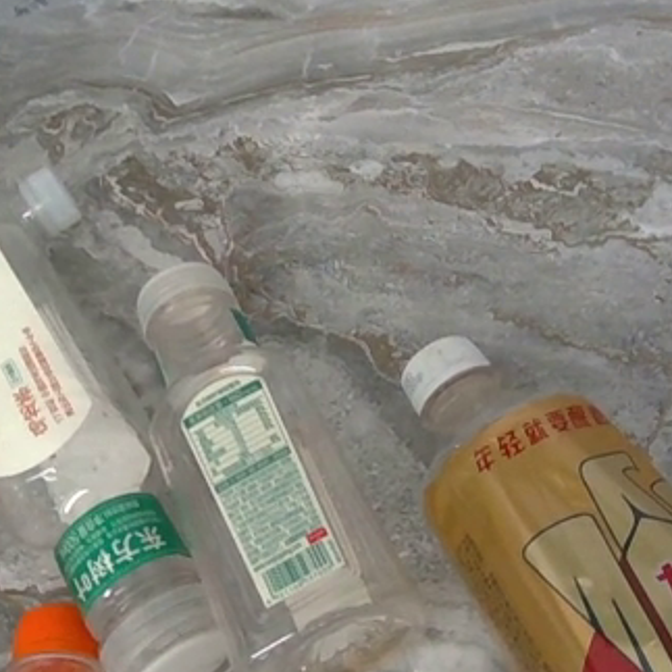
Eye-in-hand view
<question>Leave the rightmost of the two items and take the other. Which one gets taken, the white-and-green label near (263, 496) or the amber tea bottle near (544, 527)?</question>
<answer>the white-and-green label</answer>
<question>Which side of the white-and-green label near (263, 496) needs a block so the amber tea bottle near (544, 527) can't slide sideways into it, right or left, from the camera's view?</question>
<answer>right</answer>
